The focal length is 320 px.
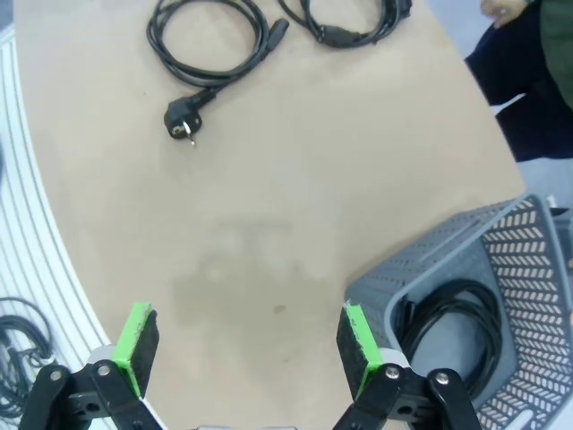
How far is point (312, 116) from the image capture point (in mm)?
359

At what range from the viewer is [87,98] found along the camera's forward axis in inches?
12.63

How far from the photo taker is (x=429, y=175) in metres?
0.377

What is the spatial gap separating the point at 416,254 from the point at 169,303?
0.260 metres

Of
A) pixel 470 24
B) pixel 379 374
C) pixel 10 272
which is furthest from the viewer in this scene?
pixel 470 24

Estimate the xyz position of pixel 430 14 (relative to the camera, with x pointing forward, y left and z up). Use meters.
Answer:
(0.398, -0.222, 0.322)

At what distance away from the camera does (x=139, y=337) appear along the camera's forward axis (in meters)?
0.099

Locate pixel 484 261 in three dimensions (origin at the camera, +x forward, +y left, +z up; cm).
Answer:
(37.8, -26.4, -5.2)

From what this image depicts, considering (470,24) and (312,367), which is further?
(470,24)

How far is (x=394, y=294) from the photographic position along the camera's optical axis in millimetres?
235

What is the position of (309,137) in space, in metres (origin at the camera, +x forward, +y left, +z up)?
(0.357, -0.025, 0.095)

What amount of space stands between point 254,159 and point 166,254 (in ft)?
0.457

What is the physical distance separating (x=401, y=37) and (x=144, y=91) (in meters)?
0.347

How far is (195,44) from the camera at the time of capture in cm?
34.4

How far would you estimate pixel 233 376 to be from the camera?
0.328m

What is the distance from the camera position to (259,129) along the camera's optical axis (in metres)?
0.349

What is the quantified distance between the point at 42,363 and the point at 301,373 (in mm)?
432

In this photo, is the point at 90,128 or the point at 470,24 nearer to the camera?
the point at 90,128

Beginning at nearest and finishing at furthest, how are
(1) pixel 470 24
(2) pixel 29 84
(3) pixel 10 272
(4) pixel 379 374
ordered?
(4) pixel 379 374 < (2) pixel 29 84 < (3) pixel 10 272 < (1) pixel 470 24

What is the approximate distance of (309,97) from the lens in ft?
1.181

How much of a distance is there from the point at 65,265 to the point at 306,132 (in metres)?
0.424

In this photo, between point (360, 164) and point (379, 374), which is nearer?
point (379, 374)

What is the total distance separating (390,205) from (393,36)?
0.789 feet
